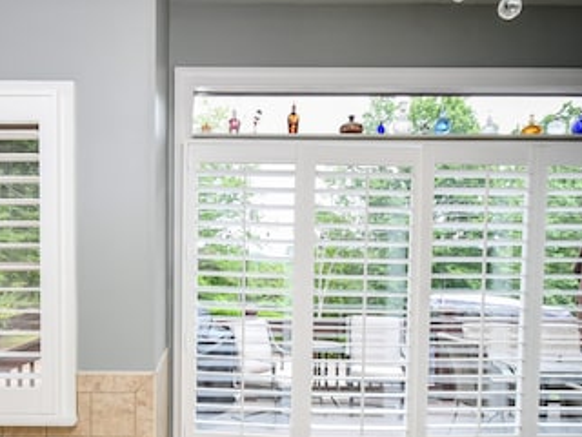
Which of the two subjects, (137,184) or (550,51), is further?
(550,51)

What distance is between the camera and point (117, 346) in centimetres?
180

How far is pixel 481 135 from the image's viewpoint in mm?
2592

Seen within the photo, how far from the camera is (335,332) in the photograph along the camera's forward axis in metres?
2.43

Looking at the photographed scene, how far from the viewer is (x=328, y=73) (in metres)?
2.61

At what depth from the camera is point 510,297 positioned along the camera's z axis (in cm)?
254

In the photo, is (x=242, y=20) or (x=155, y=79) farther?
(x=242, y=20)

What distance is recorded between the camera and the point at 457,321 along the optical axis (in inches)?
98.8

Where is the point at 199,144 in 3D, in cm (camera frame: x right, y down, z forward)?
(-44, -34, 246)

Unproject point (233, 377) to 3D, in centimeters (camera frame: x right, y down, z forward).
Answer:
(-27, 74, 236)

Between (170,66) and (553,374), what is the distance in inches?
91.3

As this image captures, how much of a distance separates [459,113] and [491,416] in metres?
1.45

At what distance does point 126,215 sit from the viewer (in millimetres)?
1828

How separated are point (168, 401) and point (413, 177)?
1556 millimetres

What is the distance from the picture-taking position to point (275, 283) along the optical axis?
2.42m

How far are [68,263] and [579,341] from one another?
230 centimetres

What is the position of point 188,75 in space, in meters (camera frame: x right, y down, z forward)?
(-0.50, -0.67, 2.52)

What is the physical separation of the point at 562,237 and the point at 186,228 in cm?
175

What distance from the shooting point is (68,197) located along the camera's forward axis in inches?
69.5

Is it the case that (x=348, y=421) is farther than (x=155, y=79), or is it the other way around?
(x=348, y=421)

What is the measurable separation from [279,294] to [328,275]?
9.6 inches
